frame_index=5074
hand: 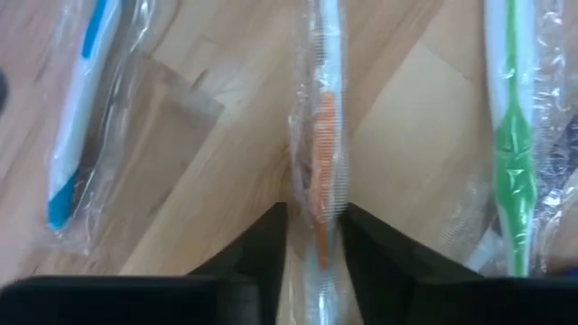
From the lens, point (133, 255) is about 10 cm away.
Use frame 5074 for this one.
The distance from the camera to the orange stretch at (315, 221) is 9 cm.
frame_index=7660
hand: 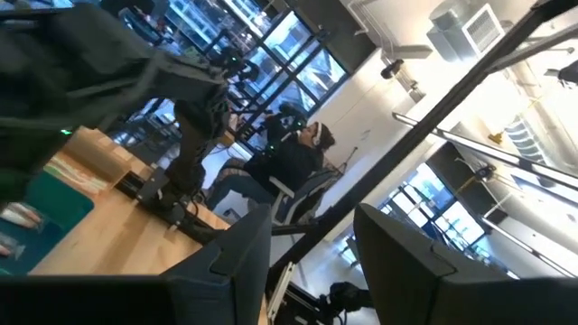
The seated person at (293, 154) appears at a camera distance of 231 cm.
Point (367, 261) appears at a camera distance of 9 cm.
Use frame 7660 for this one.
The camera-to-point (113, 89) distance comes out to 21 cm.
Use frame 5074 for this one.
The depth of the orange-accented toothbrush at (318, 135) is 9 cm.
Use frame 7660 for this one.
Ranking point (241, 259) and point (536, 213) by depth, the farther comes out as point (536, 213).
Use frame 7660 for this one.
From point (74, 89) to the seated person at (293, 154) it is 213 cm.
